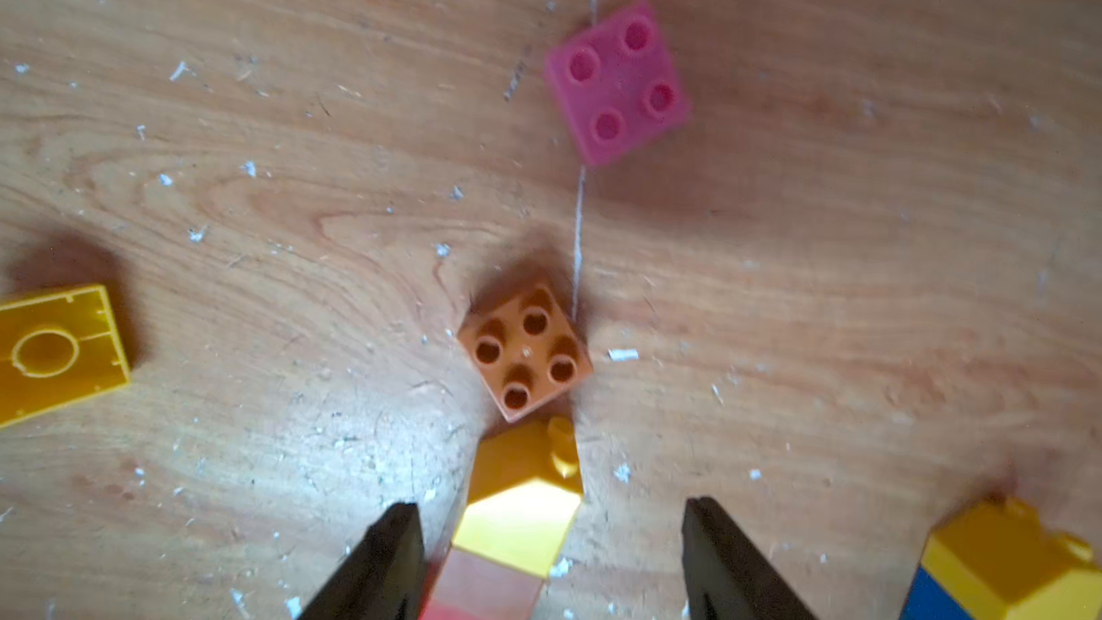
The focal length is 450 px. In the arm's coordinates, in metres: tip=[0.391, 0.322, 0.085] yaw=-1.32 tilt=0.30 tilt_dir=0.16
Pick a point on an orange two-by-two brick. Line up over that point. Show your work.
Orange two-by-two brick: at (524, 354)
Going straight down, the gripper lands at: (550, 384)
Offset right in the image ≈ -0.009 m
Offset up in the image ≈ 0.019 m
Image right, in the arm's axes = (cos(yaw), sin(yaw)) = (cos(-1.32), sin(-1.32)) = (0.248, -0.969)
Image up, in the arm's axes = (-sin(yaw), cos(yaw)) = (0.969, 0.248)
Move = offset right × image right + offset up × image up = -0.009 × (0.248, -0.969) + 0.019 × (0.969, 0.248) = (0.016, 0.013) m
New position = tip + move = (0.391, 0.322) + (0.016, 0.013) = (0.407, 0.335) m
Length of the move = √(0.016² + 0.013²) = 0.021 m
Lined up before moving (within 0.02 m)? 0.021 ≥ 0.02, so no
